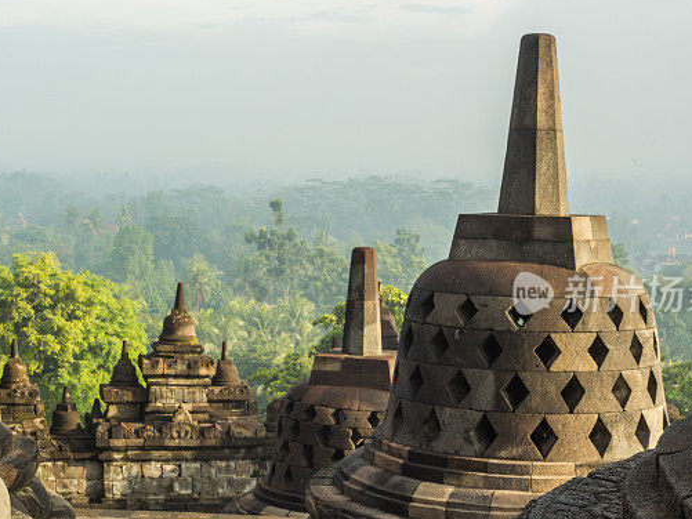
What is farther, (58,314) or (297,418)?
(58,314)

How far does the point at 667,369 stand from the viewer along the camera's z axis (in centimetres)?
4175

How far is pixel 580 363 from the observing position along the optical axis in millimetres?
6765

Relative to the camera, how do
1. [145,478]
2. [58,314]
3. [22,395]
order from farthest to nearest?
[58,314]
[22,395]
[145,478]

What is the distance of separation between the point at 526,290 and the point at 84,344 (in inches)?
1415

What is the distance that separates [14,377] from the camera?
20.7 metres

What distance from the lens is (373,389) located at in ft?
34.6

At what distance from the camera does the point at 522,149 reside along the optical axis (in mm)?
7192

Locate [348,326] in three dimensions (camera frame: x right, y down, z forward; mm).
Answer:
(25, 633, 10756)

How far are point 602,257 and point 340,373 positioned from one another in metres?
4.10

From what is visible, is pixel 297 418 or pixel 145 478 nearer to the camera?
pixel 297 418

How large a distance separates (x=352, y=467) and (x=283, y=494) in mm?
3690

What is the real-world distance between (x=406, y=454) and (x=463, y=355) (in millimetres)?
731

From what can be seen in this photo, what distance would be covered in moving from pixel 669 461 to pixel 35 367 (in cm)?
3885

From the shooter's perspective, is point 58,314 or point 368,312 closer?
point 368,312

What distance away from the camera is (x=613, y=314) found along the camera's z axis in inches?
272

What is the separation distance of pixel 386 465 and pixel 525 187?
1935 millimetres

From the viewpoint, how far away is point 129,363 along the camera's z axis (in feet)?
66.5

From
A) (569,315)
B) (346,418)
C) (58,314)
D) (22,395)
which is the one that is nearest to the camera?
(569,315)

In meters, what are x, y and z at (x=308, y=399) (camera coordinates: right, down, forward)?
(-0.35, 1.32, 10.69)

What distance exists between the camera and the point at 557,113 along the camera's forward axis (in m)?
7.26

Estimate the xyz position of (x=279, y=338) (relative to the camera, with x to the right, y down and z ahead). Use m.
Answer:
(-4.46, 5.35, 76.31)

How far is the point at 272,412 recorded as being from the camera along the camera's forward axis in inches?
673
